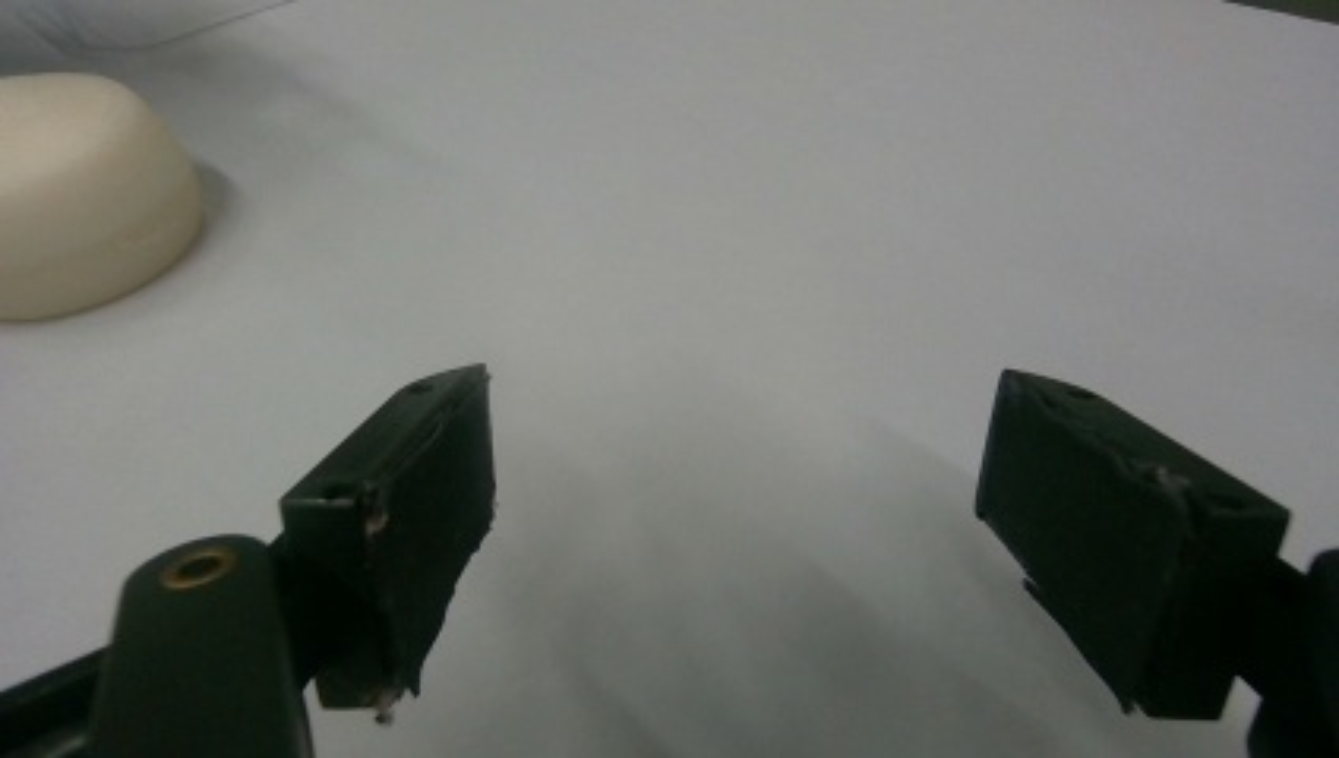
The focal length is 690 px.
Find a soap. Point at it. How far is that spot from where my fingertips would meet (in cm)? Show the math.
Where the fingertips would meet: pixel (722, 431), depth ≈ 11.2 cm
Soap: pixel (80, 191), depth ≈ 16.1 cm
Ahead = object depth − fingertip depth = 16.1 − 11.2 = 4.9 cm
Right of the fingertips ≈ -14.8 cm
Down from the fingertips ≈ -5.3 cm
Total distance = √(ahead² + right² + down²) = √(4.9² + (-14.8)² + (-5.3)²) = 16.5 cm
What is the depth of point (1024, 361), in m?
0.177
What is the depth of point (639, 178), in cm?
22.6
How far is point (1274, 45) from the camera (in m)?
0.299
